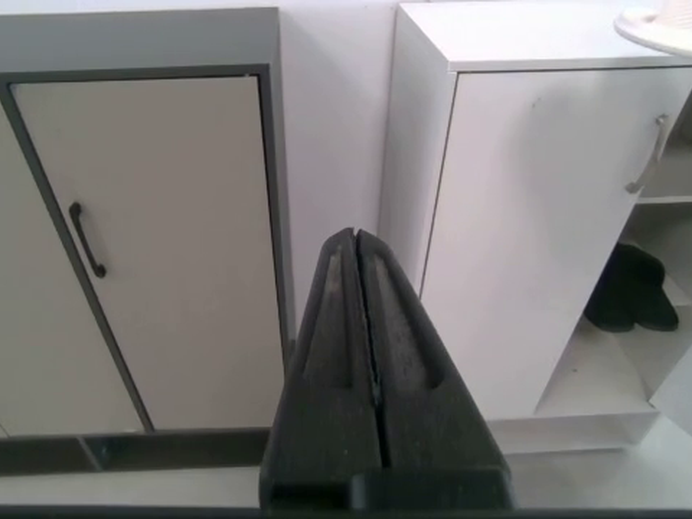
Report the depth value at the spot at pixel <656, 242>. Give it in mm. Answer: 756mm
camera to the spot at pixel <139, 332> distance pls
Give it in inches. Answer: 22.1in
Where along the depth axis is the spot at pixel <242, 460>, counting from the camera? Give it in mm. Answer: 779mm
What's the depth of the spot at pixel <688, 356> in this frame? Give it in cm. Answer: 69.1cm
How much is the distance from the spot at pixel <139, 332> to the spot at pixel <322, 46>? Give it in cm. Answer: 42.9cm
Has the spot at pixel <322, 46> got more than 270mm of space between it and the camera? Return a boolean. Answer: True
